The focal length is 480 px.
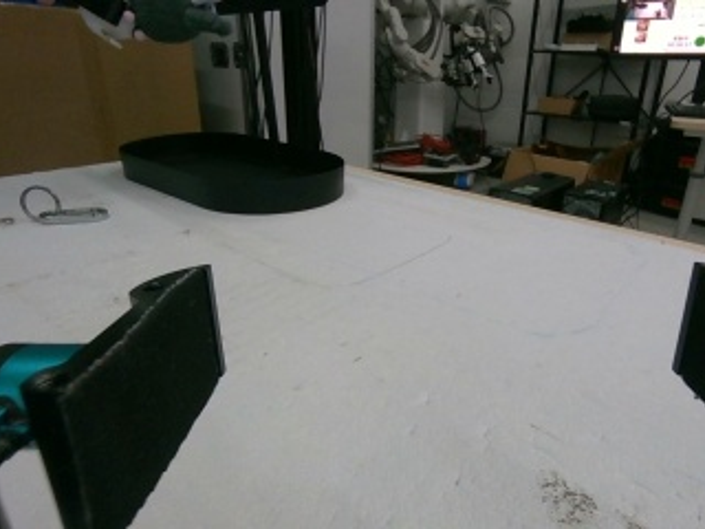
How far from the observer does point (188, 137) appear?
2.121 ft

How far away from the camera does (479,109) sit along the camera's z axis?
330.1 centimetres

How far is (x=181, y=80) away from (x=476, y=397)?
6.522 feet

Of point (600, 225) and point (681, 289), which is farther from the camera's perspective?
point (600, 225)

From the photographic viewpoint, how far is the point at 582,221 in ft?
1.362

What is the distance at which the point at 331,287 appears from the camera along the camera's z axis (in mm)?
300

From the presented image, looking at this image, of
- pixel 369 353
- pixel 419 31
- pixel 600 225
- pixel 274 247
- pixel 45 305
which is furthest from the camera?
pixel 419 31

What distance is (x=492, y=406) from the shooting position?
196mm

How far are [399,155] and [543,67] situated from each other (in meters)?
1.119

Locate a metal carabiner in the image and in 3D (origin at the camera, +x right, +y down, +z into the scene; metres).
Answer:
(64, 219), at (-0.235, -0.037, 0.415)

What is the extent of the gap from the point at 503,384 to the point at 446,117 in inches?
133.56

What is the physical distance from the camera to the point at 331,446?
0.180 metres

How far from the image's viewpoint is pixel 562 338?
9.50 inches

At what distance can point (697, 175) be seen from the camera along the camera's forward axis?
4.723 ft

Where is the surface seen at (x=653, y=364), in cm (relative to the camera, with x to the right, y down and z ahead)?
(14.5, 4.8, 21.8)

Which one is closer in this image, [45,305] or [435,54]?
[45,305]

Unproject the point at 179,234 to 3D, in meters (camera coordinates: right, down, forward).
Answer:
(-0.135, -0.023, 0.390)

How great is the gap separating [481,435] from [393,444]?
0.113 ft

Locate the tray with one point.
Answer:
(232, 170)

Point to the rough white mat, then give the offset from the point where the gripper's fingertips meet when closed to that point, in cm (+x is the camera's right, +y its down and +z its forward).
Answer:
(426, 320), offset (2.2, 2.5, 15.1)
